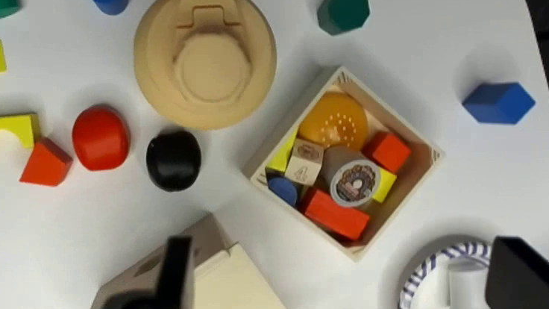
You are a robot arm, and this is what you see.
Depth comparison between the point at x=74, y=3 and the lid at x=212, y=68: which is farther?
point at x=74, y=3
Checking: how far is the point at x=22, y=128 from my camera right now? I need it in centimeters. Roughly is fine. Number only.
49
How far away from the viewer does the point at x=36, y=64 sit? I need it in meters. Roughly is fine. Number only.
0.51
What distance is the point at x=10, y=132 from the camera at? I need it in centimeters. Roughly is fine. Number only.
48
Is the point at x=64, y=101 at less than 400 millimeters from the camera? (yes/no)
No.
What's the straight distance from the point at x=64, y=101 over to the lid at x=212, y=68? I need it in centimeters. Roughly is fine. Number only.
29
